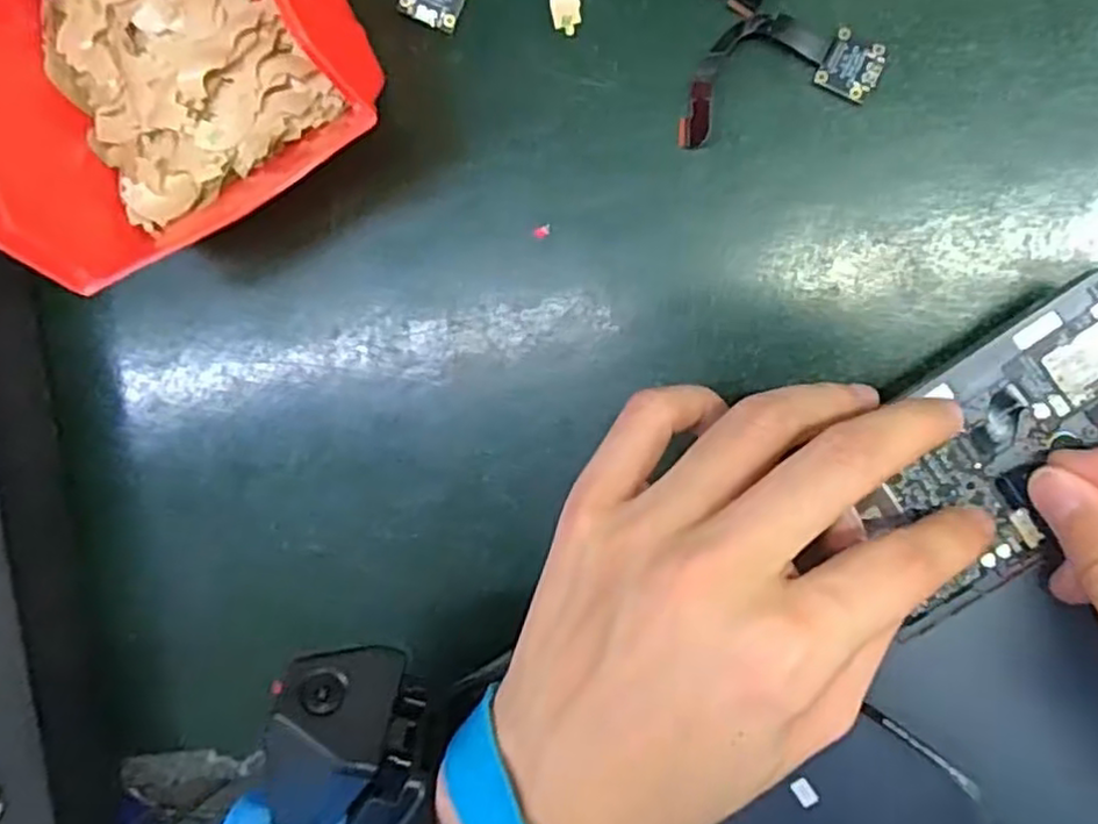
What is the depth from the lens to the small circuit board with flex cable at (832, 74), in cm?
25.3
